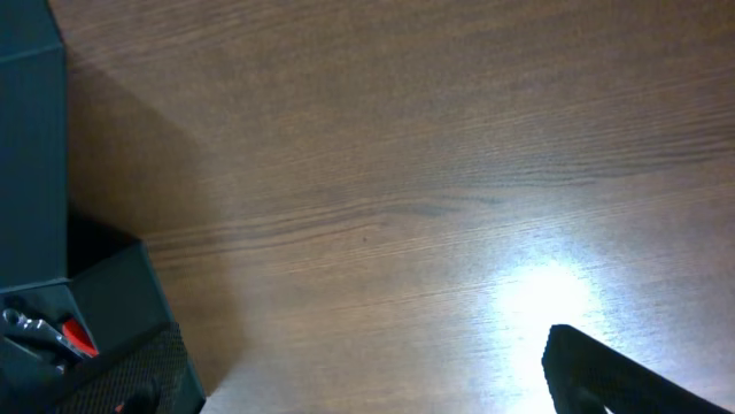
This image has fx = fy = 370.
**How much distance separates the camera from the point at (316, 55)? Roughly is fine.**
Approx. 11 inches

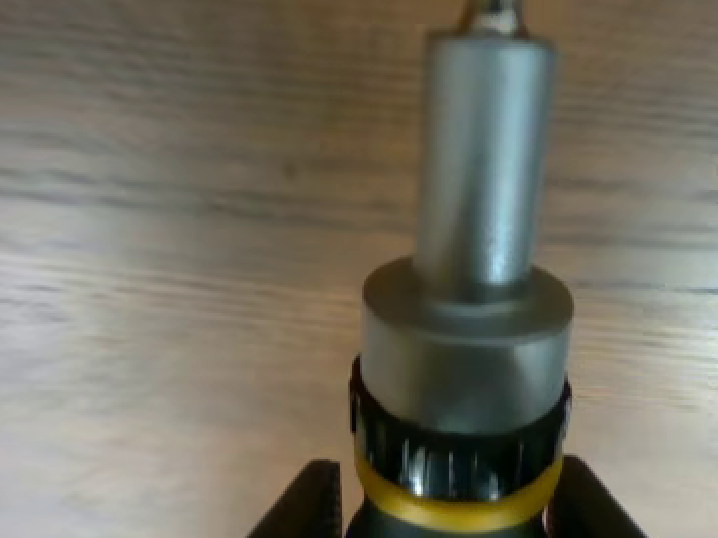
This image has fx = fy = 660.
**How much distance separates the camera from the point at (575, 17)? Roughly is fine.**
Approx. 4 inches

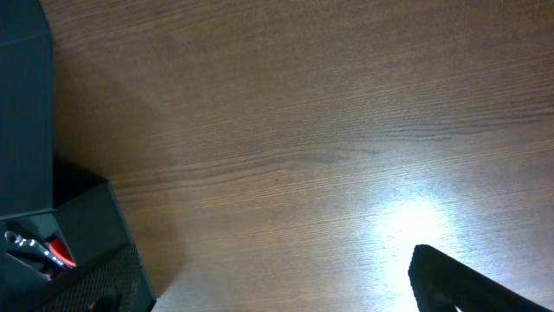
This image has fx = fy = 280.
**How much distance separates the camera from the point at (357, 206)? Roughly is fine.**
Approx. 13 inches

